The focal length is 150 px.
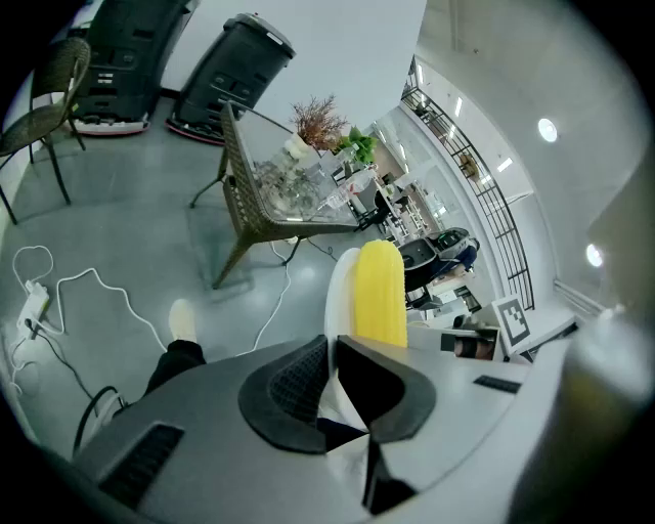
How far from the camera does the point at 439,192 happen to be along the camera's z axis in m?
3.926

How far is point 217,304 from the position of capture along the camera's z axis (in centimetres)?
69.7

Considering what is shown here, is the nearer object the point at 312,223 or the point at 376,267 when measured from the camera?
the point at 376,267

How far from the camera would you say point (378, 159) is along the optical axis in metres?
4.495

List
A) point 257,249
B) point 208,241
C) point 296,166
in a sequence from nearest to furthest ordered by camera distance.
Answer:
1. point 296,166
2. point 208,241
3. point 257,249

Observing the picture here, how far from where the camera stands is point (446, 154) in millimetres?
3465

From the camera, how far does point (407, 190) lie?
2851mm

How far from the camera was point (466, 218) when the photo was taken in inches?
147.44

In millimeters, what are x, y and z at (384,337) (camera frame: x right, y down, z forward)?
(46, 64, 118)

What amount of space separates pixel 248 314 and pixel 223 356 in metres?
0.265

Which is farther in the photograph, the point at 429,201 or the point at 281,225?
the point at 429,201

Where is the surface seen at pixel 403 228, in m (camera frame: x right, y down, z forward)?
(2.150, -0.954, 4.197)

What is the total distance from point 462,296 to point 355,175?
5.786m

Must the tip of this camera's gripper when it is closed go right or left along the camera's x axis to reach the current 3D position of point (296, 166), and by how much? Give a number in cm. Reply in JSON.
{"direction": "left", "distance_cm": 15.3}

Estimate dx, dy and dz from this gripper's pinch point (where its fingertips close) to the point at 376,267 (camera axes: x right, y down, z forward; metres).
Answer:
(0.033, -0.048, 0.024)

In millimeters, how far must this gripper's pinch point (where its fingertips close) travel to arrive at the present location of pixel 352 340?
16

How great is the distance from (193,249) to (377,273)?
3.211 feet

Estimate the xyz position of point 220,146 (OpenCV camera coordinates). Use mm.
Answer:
(-1008, -1060, 1052)

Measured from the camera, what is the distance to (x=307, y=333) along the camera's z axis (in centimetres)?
106.3

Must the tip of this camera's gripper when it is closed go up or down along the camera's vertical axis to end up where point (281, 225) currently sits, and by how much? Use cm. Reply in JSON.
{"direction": "up", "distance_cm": 14.4}

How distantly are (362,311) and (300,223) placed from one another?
0.363 metres

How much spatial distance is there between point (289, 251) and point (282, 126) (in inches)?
34.98

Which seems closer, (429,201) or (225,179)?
(225,179)

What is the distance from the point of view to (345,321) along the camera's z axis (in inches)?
4.59

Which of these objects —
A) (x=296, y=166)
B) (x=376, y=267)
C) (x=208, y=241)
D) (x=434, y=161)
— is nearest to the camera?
(x=376, y=267)

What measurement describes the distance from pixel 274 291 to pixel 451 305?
18.035ft

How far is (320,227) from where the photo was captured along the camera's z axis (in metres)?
0.549
